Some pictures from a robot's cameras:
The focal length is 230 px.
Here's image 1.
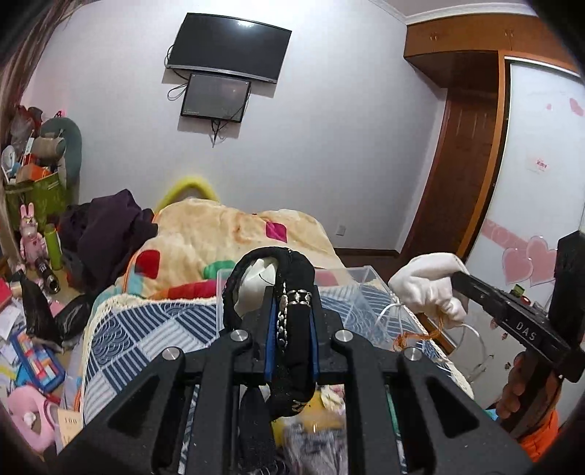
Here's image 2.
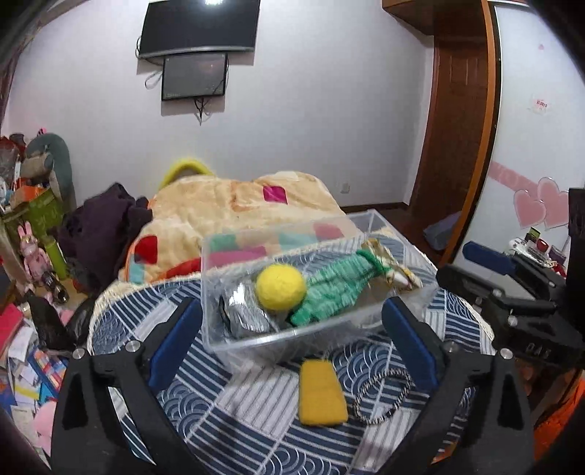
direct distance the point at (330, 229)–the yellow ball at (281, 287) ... 15.1 cm.
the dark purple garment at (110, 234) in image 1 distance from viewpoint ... 47.0 cm.
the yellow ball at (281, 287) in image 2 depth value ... 20.1 cm.
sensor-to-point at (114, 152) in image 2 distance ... 102.3 cm.
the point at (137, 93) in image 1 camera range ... 93.9 cm.
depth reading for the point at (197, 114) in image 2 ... 114.8 cm.
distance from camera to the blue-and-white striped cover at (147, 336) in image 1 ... 24.1 cm.
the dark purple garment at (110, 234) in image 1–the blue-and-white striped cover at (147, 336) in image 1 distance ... 40.5 cm.
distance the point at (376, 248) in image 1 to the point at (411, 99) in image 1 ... 156.2 cm.
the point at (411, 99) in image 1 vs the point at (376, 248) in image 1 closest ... The point at (411, 99) in image 1.
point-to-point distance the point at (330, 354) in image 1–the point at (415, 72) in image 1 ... 241.4 cm.
